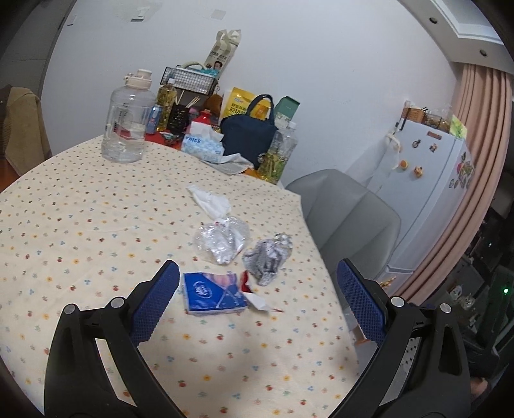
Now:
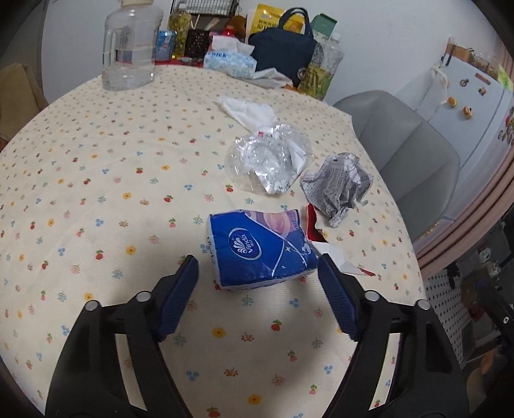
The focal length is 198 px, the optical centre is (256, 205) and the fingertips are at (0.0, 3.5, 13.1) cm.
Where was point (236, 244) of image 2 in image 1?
[197, 290]
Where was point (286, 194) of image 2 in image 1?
[231, 264]
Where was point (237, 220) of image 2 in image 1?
[198, 277]
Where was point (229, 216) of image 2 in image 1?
[194, 275]
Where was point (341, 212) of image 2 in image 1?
[267, 276]
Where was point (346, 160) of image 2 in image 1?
[268, 243]
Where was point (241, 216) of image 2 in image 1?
[200, 275]
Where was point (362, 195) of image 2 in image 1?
[280, 265]
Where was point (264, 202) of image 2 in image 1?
[216, 268]
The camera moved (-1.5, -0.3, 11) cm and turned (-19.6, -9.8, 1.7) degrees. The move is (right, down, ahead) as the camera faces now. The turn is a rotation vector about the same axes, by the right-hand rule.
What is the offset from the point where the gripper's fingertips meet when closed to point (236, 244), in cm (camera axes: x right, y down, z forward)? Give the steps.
Match in image 1: (197, 290)
Lens distortion: too large to triangulate
Estimated depth: about 12.5 cm
Right of the camera = (x - centre x) * depth / focal length = (236 - 256) * 12.5 / 198 = -1.3 cm
Down from the camera = (y - centre y) * depth / focal length = (244 - 205) * 12.5 / 198 = 2.5 cm
Offset = (right, down, depth) - fingertips = (-1.3, 2.5, 12.5) - (0.0, 3.5, 13.1) = (-1.3, -1.0, -0.6) cm
Between the fingers? maybe
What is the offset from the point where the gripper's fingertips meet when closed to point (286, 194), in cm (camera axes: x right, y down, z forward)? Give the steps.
Match in image 1: (231, 264)
Lens distortion: small
With the camera's turn undone = (231, 264) rotated by (19.6, 9.8, -1.7) degrees = (266, 194)
Disparity in x = 266 - 286 = -20 px
Pixels from centre = 266 - 256 = 10 px
Depth = (focal length * move right - pixels from centre * move ahead) / disparity = (198 * (-1.5) - 10 * 11) / (-20) = (-297 - 110) / (-20) = -407 / (-20) = 20.4 cm
Right of the camera = (x - centre x) * depth / focal length = (286 - 256) * 20.4 / 198 = 3.1 cm
Down from the camera = (y - centre y) * depth / focal length = (194 - 205) * 20.4 / 198 = -1.1 cm
Offset = (right, down, depth) - fingertips = (3.1, -1.1, 20.4) - (0.0, 3.5, 13.1) = (3.1, -4.6, 7.3) cm
Between the fingers? no
